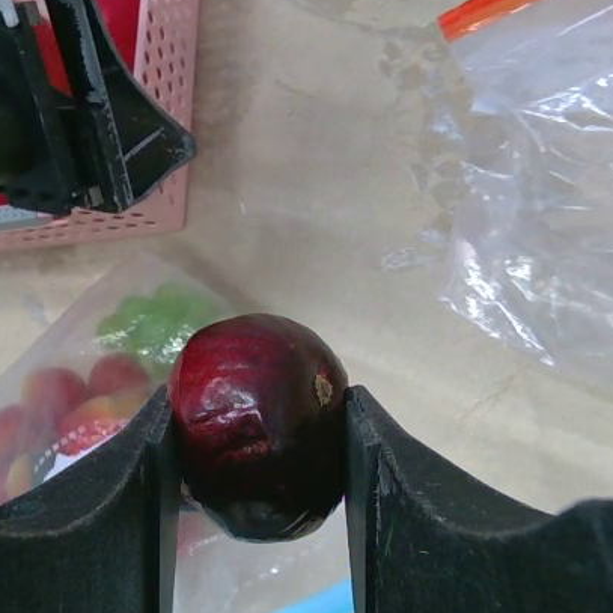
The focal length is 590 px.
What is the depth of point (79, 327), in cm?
36.3
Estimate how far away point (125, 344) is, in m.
0.331
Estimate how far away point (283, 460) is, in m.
0.116
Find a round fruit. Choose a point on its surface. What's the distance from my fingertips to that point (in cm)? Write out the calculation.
Where the fingertips would meet: at (265, 397), depth ~ 15.0 cm
Round fruit: at (258, 386), depth ~ 11.7 cm
Forward = object depth - fingertip depth = 11.7 - 15.0 = -3.3 cm
Right of the fingertips ~ -0.1 cm
Down from the fingertips ~ -0.6 cm
Distance = sqrt(forward**2 + right**2 + down**2) = sqrt((-3.3)**2 + (-0.1)**2 + (-0.6)**2) = 3.4 cm
